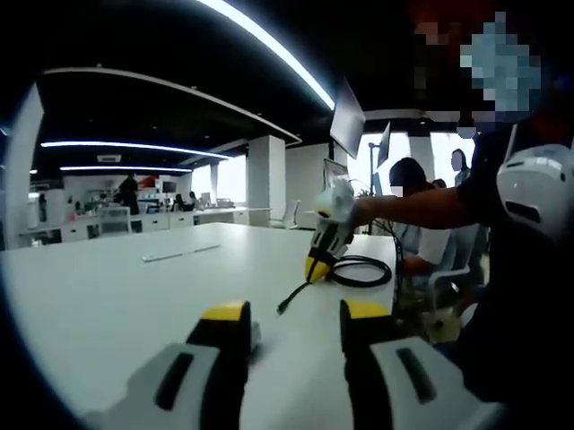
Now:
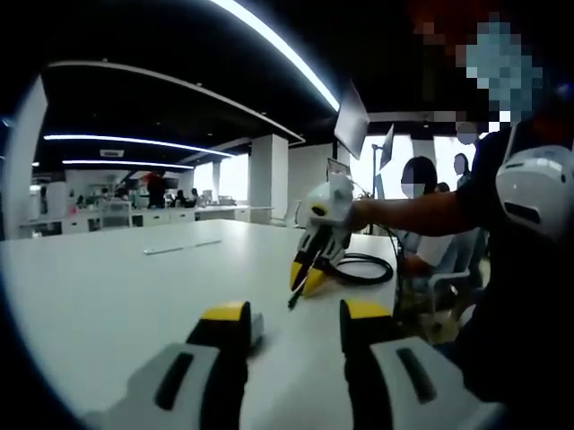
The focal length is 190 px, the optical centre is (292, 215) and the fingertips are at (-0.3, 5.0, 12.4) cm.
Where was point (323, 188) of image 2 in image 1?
[327, 193]
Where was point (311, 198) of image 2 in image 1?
[317, 203]
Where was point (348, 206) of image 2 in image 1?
[349, 209]
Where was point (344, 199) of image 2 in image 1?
[345, 203]
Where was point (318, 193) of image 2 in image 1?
[323, 197]
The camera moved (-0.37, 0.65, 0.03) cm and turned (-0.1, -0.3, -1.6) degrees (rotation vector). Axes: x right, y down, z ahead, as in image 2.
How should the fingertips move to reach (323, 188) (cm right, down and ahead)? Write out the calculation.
Match in image 1: (327, 193)
Lens distortion: small
Corrected for the turn = (327, 193) rotated by (0.1, 0.3, 1.6) degrees = (329, 194)
Disparity in x = 329 - 323 = 6 px, too small to triangulate
Depth: about 30.4 cm
Right of the camera: about 5.1 cm
Down from the camera: about -4.4 cm
Offset = (right, down, depth) - fingertips = (5.1, -4.4, 30.4) - (-0.3, 5.0, 12.4) = (5.4, -9.4, 18.0) cm
Between the fingers? no
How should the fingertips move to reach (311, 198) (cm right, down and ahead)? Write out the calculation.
Match in image 1: (317, 203)
Lens distortion: small
Corrected for the turn = (317, 203) rotated by (0.1, 0.3, 1.6) degrees = (318, 203)
Disparity in x = 318 - 311 = 7 px, too small to triangulate
Depth: about 30.8 cm
Right of the camera = (x - centre x) * depth / focal length = (311 - 292) * 30.8 / 190 = 3.1 cm
Down from the camera = (y - centre y) * depth / focal length = (198 - 215) * 30.8 / 190 = -2.8 cm
Offset = (right, down, depth) - fingertips = (3.1, -2.8, 30.8) - (-0.3, 5.0, 12.4) = (3.4, -7.8, 18.4) cm
Between the fingers? no
